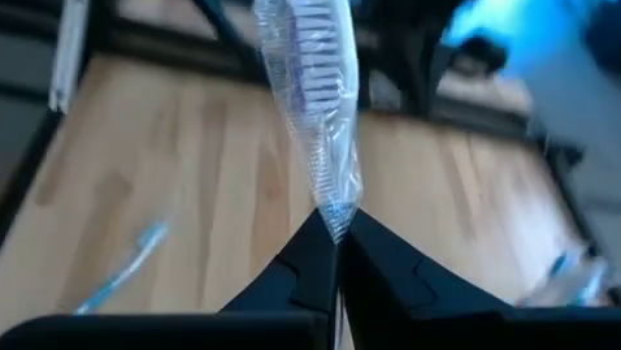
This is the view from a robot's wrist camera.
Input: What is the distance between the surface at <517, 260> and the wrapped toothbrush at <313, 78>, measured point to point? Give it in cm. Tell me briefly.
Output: Just about 56.0 cm.
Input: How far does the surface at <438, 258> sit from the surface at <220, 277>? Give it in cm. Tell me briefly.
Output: About 26.9 cm.
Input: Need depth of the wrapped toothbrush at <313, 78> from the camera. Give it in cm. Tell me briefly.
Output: Roughly 9.8 cm from the viewpoint.
